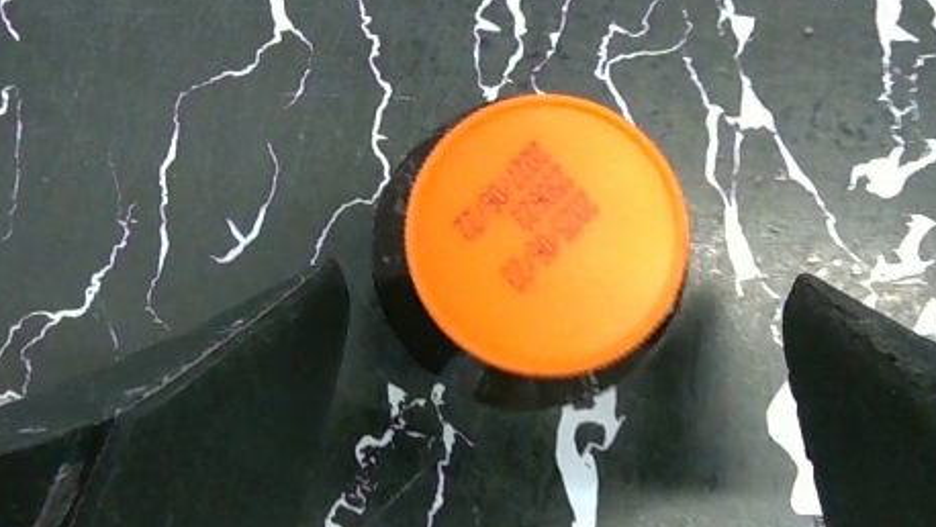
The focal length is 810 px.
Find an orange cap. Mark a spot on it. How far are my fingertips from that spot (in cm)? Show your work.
Where the fingertips would meet: at (560, 296), depth ≈ 14.9 cm
Orange cap: at (546, 229), depth ≈ 7.9 cm
Ahead = object depth − fingertip depth = 7.9 − 14.9 = -7.0 cm
Right of the fingertips ≈ 0.0 cm
Down from the fingertips ≈ -1.5 cm
Distance = √(ahead² + right² + down²) = √((-7.0)² + 0.0² + (-1.5)²) = 7.2 cm
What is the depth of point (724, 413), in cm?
17.5
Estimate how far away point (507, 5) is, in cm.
18.2
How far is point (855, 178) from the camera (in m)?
0.184
